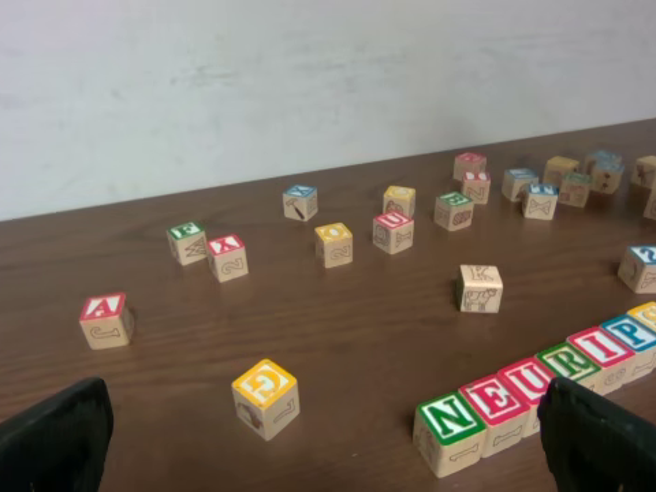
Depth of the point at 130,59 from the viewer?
Close to 50.4 centimetres.

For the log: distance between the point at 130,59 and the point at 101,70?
Approximately 3.5 centimetres.

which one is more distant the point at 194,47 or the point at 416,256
Probably the point at 194,47.

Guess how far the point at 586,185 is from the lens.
That's 50.6 centimetres.

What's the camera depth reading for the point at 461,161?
I'd say 58.0 centimetres.

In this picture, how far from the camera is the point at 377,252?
The camera is 45.1 centimetres from the point at 377,252.

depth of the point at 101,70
About 50.0 centimetres.

